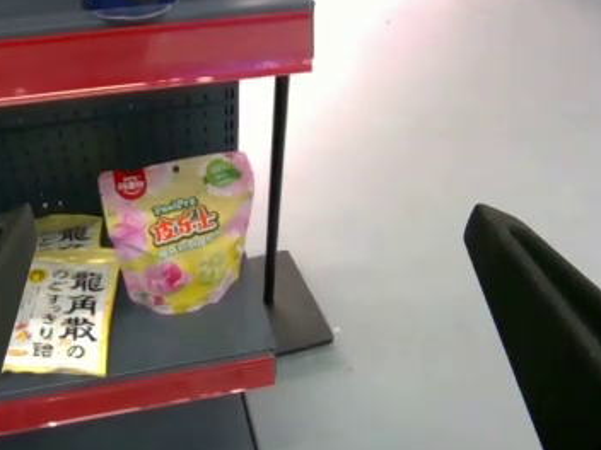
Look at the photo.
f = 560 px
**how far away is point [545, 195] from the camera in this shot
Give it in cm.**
186.2 centimetres.

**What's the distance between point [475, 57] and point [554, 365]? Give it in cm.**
246.5 centimetres.

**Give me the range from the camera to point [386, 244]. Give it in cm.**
161.1 centimetres.

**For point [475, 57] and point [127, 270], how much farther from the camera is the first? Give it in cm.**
172.7 centimetres.

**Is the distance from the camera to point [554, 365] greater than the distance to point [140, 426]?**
Nope.

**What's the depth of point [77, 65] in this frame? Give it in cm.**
35.1 centimetres.

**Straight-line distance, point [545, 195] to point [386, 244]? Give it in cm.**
57.8 centimetres.

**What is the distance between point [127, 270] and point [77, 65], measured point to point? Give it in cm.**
35.5 centimetres.

